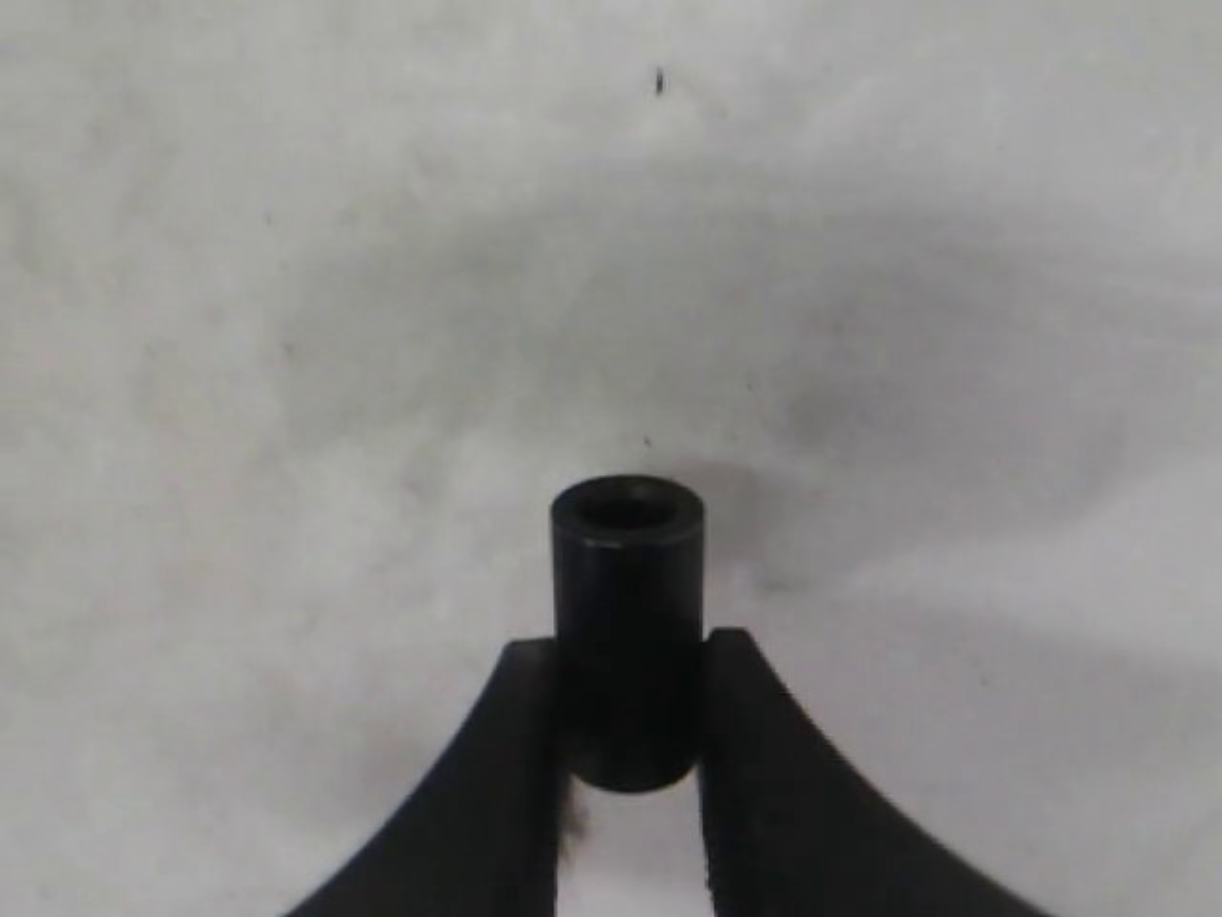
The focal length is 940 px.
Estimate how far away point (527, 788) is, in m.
0.08
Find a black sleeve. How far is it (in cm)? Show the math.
Pixel: (627, 621)
Edge pixels: (627, 476), (627, 791)
Size in pixels = 791 − 476 = 315 px
True size ≈ 3.7 cm
Distance = focal length × true size ÷ size in pixels = 940 × 3.7 ÷ 315 = 11.0 cm
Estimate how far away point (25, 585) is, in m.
0.13
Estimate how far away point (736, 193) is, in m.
0.12
